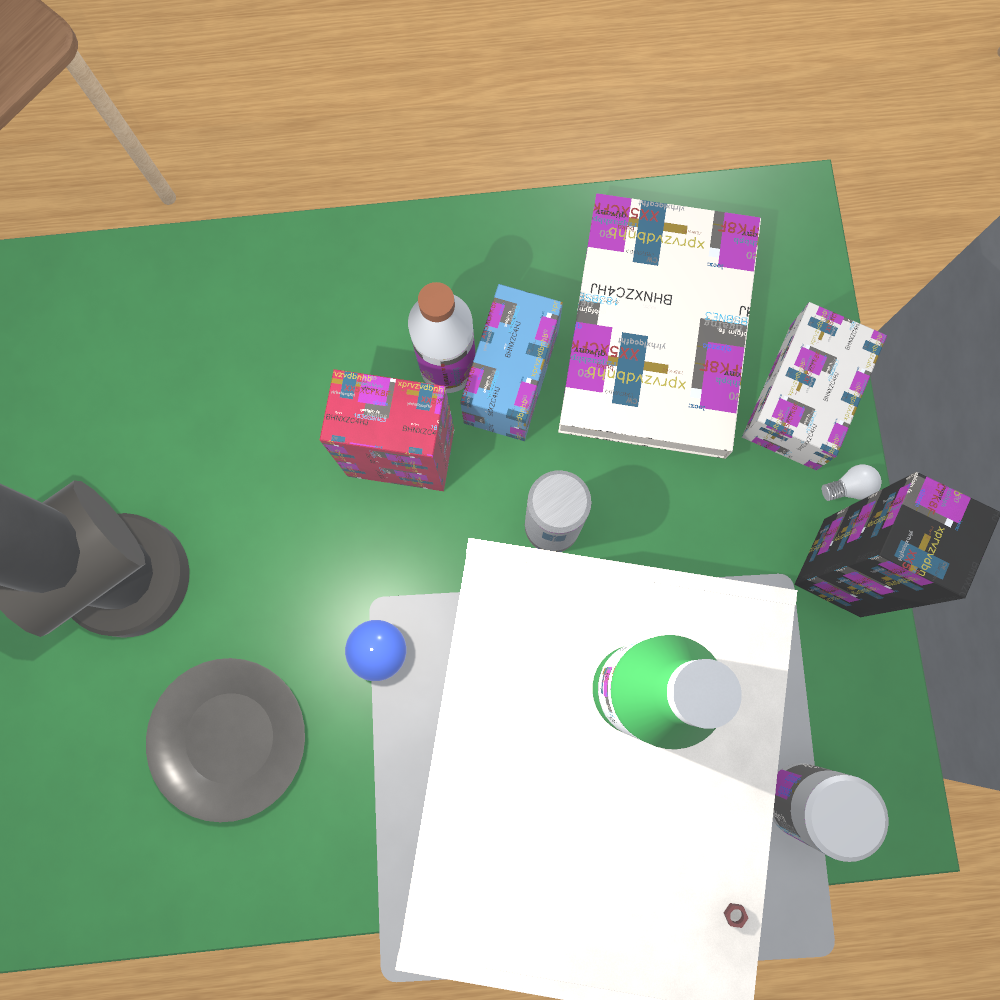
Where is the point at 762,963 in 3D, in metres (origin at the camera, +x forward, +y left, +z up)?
(1.570, -0.430, -0.760)

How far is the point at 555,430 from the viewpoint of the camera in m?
0.94

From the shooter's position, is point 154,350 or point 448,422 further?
point 154,350

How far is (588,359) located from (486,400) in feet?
0.40

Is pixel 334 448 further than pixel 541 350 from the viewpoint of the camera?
No

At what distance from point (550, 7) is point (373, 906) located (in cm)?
171.4

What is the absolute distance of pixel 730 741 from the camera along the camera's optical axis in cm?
64.0

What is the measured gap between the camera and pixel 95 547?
737 mm

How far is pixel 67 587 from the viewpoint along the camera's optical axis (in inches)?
29.17

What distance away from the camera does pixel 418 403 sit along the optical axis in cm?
79.7

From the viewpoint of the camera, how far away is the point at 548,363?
0.95 metres

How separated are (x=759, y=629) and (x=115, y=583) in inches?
19.71

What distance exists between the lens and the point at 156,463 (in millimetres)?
938

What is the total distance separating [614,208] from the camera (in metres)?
0.95

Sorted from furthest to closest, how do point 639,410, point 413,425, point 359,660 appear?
1. point 639,410
2. point 359,660
3. point 413,425

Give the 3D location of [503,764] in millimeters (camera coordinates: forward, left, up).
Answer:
(638, -2, -176)

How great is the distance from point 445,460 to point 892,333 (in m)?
0.96

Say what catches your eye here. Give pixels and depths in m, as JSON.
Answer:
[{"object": "can", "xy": [556, 510], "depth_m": 0.790}, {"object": "box", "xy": [814, 387], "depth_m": 0.884}]
